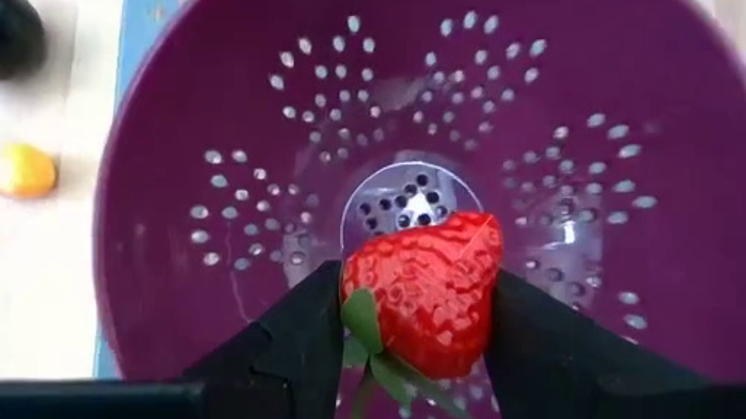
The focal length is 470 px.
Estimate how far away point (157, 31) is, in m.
0.169
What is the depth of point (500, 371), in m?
0.089
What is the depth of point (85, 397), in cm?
3.5
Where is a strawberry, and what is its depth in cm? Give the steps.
Position in the image: (419, 274)
Edge pixels: (349, 339), (490, 328)
Size in the image = √((490 − 349)² + (339 − 328)²) = 141 px
True size ≈ 2.7 cm
Depth = focal length × true size ÷ size in the image = 470 × 2.7 ÷ 141 = 9.0 cm
